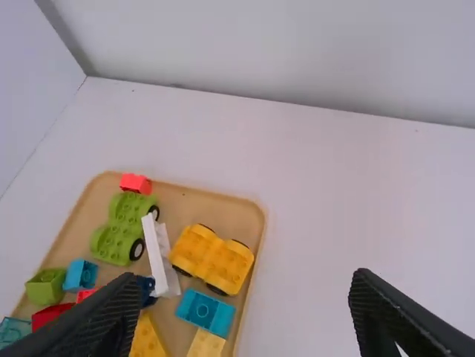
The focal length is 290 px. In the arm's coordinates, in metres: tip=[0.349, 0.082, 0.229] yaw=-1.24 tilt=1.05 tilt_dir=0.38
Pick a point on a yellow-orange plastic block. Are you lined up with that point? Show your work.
Yellow-orange plastic block: pixel (206, 345)
Spot straight below the gripper: (265, 346)
Error right in the picture ≈ -0.060 m
Error up in the picture ≈ 0.000 m
Picture right, in the arm's axes = (cos(yaw), sin(yaw)) = (cos(-1.24), sin(-1.24)) = (0.325, -0.946)
Picture up, in the arm's axes = (-sin(yaw), cos(yaw)) = (0.946, 0.325)
Move = error right × picture right + error up × picture up = -0.060 × (0.325, -0.946) + 0.000 × (0.946, 0.325) = (-0.019, 0.057) m
New position = tip + move = (0.349, 0.082) + (-0.019, 0.057) = (0.330, 0.139) m
Length of the move = √((-0.019)² + 0.057²) = 0.060 m
Lined up (within 0.02 m)? 0.060 ≥ 0.02, so no
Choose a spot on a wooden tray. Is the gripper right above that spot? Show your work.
Wooden tray: pixel (236, 219)
Spot straight below the gripper: (265, 346)
Error right in the picture ≈ -0.032 m
Error up in the picture ≈ 0.149 m
Picture right, in the arm's axes = (cos(yaw), sin(yaw)) = (cos(-1.24), sin(-1.24)) = (0.325, -0.946)
Picture up, in the arm's axes = (-sin(yaw), cos(yaw)) = (0.946, 0.325)
Move = error right × picture right + error up × picture up = -0.032 × (0.325, -0.946) + 0.149 × (0.946, 0.325) = (0.131, 0.079) m
New position = tip + move = (0.349, 0.082) + (0.131, 0.079) = (0.480, 0.161) m
Length of the move = √(0.131² + 0.079²) = 0.153 m
Lined up (within 0.02 m)? 0.153 ≥ 0.02, so no
